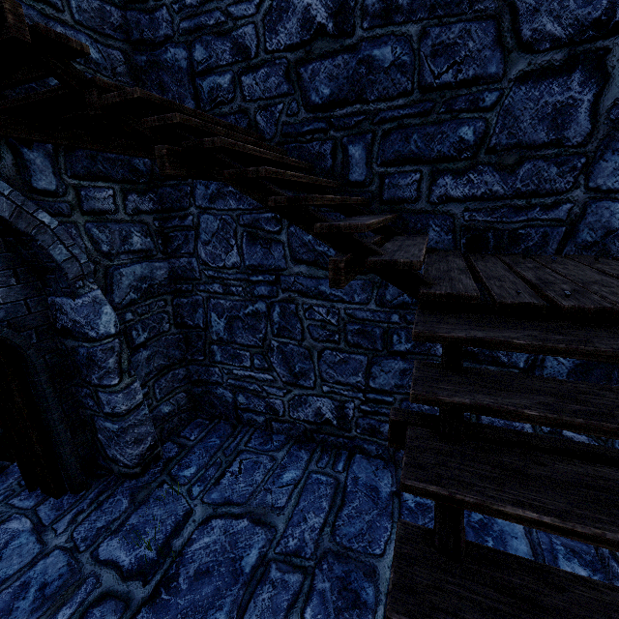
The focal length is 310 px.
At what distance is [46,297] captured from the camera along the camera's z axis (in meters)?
3.94

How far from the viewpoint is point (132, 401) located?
439cm

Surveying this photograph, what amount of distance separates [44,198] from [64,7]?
215cm

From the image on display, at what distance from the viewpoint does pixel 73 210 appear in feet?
12.2

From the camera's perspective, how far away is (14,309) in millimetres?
3656

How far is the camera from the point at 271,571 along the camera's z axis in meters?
3.39

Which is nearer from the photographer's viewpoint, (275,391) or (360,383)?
(360,383)

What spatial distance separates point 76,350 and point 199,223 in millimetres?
2389

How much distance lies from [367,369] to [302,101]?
3.53m

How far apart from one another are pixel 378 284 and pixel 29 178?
4065 mm

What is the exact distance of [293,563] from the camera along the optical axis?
3.46 metres

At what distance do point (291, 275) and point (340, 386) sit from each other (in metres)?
1.82

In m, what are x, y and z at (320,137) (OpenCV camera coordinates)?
(0.13, -2.05, 3.70)

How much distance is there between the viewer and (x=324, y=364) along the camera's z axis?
4.65 meters

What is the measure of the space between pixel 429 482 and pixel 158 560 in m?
3.90

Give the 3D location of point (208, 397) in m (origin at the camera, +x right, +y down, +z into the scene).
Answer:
(-1.89, 1.65, 5.79)

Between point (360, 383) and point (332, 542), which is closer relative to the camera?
point (332, 542)

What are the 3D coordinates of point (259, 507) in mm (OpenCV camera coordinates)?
(-663, 2634, 4121)

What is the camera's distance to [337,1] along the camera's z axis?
3230mm

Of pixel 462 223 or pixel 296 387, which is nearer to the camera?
pixel 462 223

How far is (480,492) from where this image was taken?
44.6 inches

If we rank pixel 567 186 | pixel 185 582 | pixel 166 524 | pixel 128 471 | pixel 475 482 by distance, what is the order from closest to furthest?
pixel 475 482 → pixel 567 186 → pixel 185 582 → pixel 166 524 → pixel 128 471

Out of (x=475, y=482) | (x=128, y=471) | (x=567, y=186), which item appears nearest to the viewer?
(x=475, y=482)
